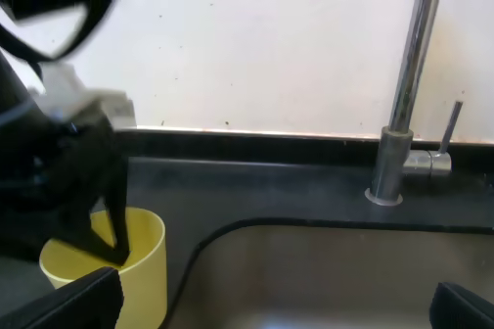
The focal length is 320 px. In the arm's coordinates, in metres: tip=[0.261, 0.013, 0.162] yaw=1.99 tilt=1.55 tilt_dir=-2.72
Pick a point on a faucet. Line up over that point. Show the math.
Faucet: at (400, 161)
Going straight down, the gripper lands: below the picture
Error right in the picture ~ 0.141 m
Error up in the picture ~ 0.274 m
Picture right, in the arm's axes = (cos(yaw), sin(yaw)) = (cos(1.99), sin(1.99)) = (-0.407, 0.913)
Picture up, in the arm's axes = (-sin(yaw), cos(yaw)) = (-0.913, -0.407)
Move = error right * picture right + error up * picture up = 0.141 * (-0.407, 0.913) + 0.274 * (-0.913, -0.407) = (-0.308, 0.017) m
Target = tip + move = (0.261, 0.013) + (-0.308, 0.017) = (-0.047, 0.030) m
Length of the move = sqrt((-0.308)**2 + 0.017**2) = 0.308 m
Lined up to begin with (within 0.02 m)? 0.308 >= 0.02, so no
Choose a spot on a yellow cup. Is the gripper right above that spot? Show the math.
Yellow cup: at (67, 263)
Going straight down, the gripper lands: below the picture
Error right in the picture ~ -0.146 m
Error up in the picture ~ 0.092 m
Picture right, in the arm's axes = (cos(yaw), sin(yaw)) = (cos(1.99), sin(1.99)) = (-0.407, 0.913)
Picture up, in the arm's axes = (-sin(yaw), cos(yaw)) = (-0.913, -0.407)
Move = error right * picture right + error up * picture up = -0.146 * (-0.407, 0.913) + 0.092 * (-0.913, -0.407) = (-0.025, -0.171) m
Target = tip + move = (0.261, 0.013) + (-0.025, -0.171) = (0.236, -0.158) m
Length of the move = sqrt((-0.025)**2 + (-0.171)**2) = 0.173 m
Lined up (within 0.02 m)? 0.173 >= 0.02, so no
